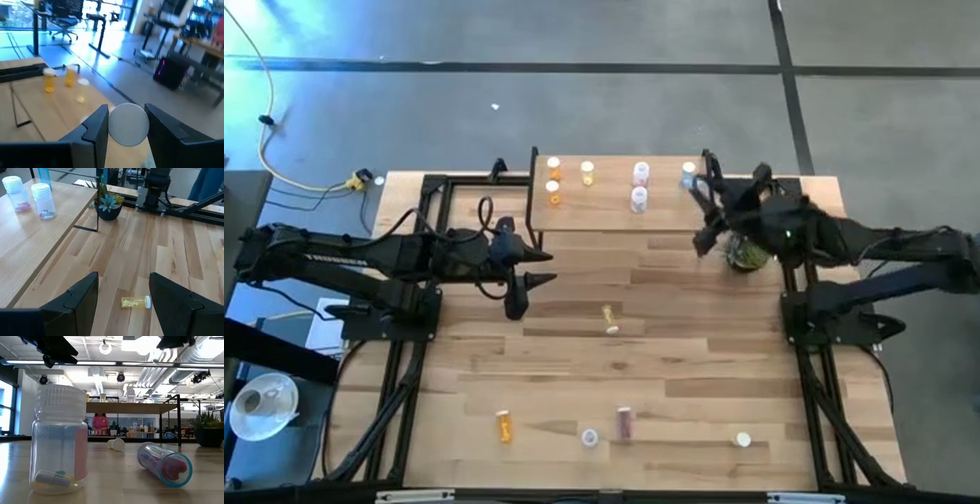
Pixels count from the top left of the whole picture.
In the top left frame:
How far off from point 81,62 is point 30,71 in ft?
7.021

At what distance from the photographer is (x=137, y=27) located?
17.353 ft

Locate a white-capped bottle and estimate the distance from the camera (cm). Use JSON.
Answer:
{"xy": [128, 123], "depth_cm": 8.9}

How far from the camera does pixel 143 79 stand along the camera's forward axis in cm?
281.5

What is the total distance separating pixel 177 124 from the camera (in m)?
0.072

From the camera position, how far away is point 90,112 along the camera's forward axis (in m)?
0.370

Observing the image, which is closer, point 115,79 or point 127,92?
point 127,92

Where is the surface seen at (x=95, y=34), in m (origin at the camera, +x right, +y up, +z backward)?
(-0.465, 1.393, -4.285)

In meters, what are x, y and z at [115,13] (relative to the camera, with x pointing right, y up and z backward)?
(0.077, 1.327, -2.850)

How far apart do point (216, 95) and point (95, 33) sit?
134.13 inches

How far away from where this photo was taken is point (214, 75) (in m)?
2.462

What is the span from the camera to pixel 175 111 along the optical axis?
221.6cm

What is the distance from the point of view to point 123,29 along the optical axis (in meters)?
5.308

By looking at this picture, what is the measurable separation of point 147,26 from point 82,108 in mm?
5703

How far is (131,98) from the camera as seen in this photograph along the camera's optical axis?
87.95 inches

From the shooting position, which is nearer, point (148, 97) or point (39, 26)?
point (148, 97)

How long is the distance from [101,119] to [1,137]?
46.5 centimetres
